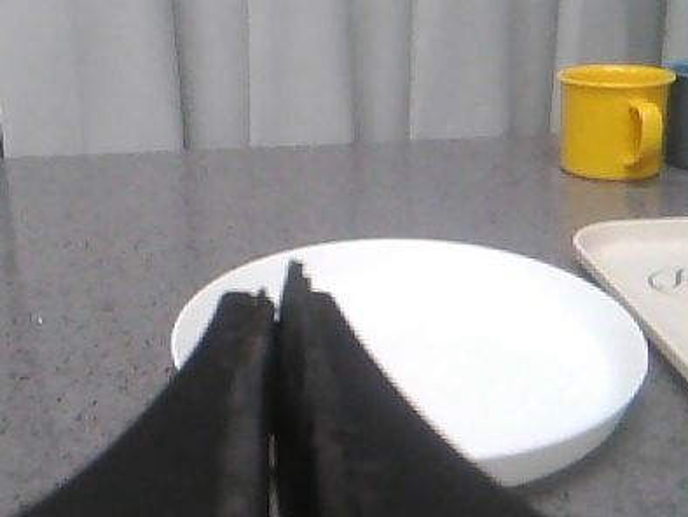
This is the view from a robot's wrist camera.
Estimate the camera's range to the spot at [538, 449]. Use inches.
Around 11.0 in.
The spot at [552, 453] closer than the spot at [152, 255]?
Yes.
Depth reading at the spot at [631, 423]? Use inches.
Around 12.9 in.
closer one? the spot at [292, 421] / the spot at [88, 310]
The spot at [292, 421].
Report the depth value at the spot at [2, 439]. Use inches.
Around 12.5 in.
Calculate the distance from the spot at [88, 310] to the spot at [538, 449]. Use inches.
Around 9.3 in.
